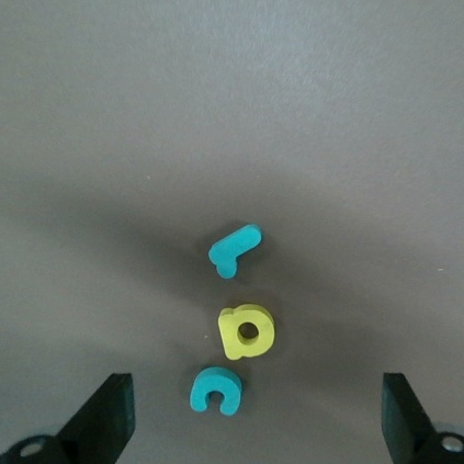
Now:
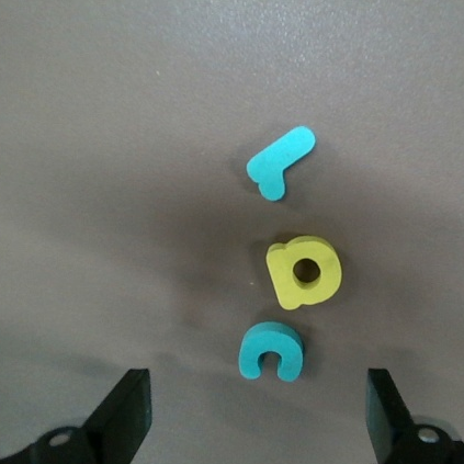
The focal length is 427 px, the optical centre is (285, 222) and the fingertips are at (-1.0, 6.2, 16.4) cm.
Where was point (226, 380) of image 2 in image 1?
[179, 411]
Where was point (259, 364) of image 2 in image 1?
[206, 401]
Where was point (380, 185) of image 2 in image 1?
[308, 271]
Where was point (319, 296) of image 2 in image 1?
[256, 351]
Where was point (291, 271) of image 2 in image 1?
[236, 330]
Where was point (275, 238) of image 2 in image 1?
[227, 303]
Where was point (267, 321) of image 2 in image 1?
[215, 367]
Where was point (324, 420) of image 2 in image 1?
[254, 447]
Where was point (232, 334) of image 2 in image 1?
[186, 374]
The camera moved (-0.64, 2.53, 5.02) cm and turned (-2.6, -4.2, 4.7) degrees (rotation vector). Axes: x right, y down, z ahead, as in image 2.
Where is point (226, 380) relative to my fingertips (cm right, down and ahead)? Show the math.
Same point in image 1: (179, 411)
Lens distortion: small, but there's too little parallax to triangulate reliably
Depth ≈ 17.0 cm
Right of the camera = (x - centre x) * depth / focal length = (226 - 285) * 17.0 / 427 = -2.3 cm
Down from the camera = (y - centre y) * depth / focal length = (380 - 222) * 17.0 / 427 = 6.3 cm
From the fingertips = (right, down, depth) - fingertips = (-2.3, 6.3, 17.0) - (-1.0, 6.2, 16.4) = (-1.3, 0.1, 0.6) cm
Would closing now pinch that exact spot? maybe
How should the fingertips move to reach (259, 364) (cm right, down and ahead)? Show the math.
Same point in image 1: (206, 401)
Lens distortion: small
Without the rotation = (206, 401) rotated by (2.6, 4.2, -4.7) degrees = (253, 381)
Parallax in y = 381 - 364 = 17 px
Pixels from centre = 381 - 222 = 159 px
Depth = (focal length * move down - pixels from centre * move ahead) / parallax = (427 * 2.53 - 159 * 5.02) / 17 = (1080.31 - 798.18) / 17 = 282.13 / 17 = 16.6 cm
Right of the camera = (x - centre x) * depth / focal length = (259 - 285) * 16.6 / 427 = -1.0 cm
Down from the camera = (y - centre y) * depth / focal length = (364 - 222) * 16.6 / 427 = 5.5 cm
From the fingertips = (right, down, depth) - fingertips = (-1.0, 5.5, 16.6) - (-1.0, 6.2, 16.4) = (0.0, -0.7, 0.2) cm
Would closing now pinch that exact spot? yes
